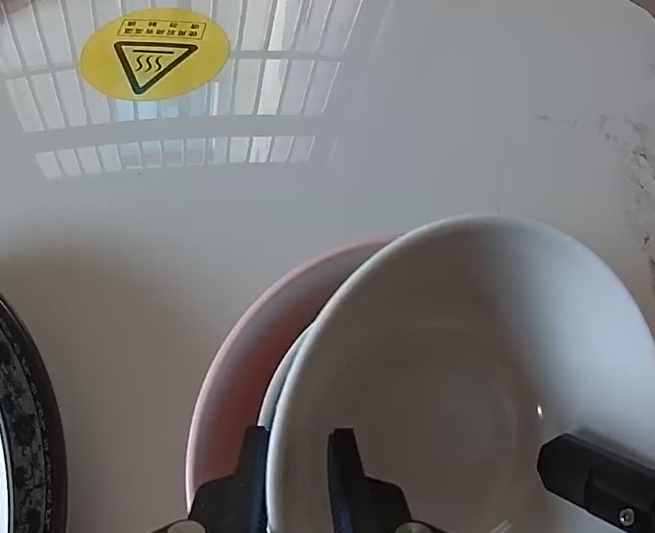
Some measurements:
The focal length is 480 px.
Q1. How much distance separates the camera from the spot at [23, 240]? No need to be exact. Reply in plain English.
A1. 21 cm or so.

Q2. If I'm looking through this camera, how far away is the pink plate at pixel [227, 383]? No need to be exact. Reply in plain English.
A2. It's 13 cm away.

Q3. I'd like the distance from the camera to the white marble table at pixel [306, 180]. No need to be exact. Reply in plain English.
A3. About 26 cm.

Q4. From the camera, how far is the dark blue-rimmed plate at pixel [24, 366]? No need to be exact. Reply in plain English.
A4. Roughly 16 cm.

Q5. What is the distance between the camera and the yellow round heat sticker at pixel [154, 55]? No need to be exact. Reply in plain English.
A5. That's 28 cm.

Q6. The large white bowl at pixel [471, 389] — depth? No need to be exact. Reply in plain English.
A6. Close to 15 cm.

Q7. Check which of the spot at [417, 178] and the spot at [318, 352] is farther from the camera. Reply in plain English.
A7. The spot at [417, 178] is further.

